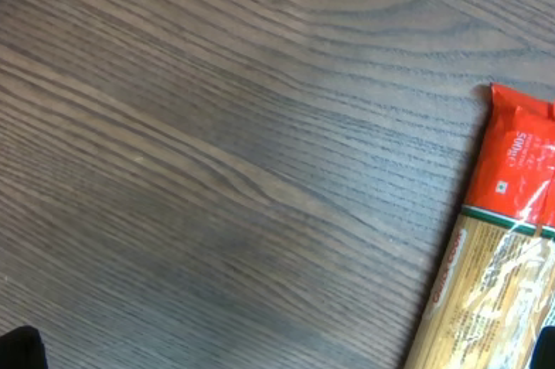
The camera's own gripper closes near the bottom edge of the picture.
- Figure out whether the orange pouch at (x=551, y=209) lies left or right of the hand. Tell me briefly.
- Going by the photo, right.
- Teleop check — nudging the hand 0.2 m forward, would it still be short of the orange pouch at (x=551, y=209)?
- no
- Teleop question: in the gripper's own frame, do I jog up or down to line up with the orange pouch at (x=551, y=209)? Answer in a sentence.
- Move the gripper down.
